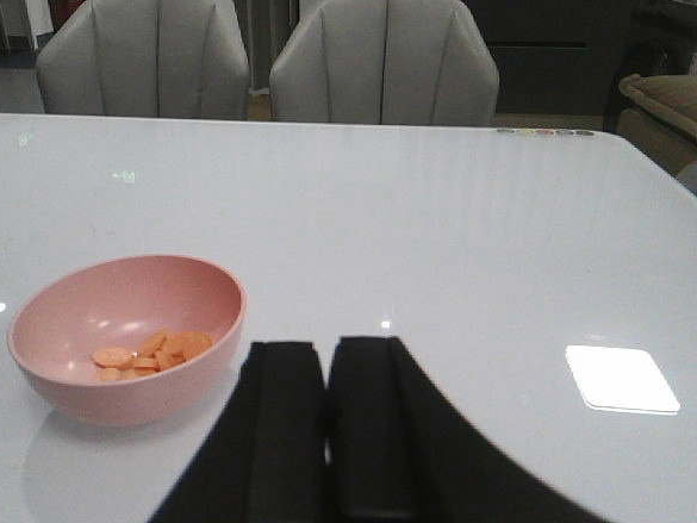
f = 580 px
Taken left-right from the claw, the pink bowl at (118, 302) is located 13.9 cm left.
Measured from the camera, the pink bowl is 40.5 cm away.
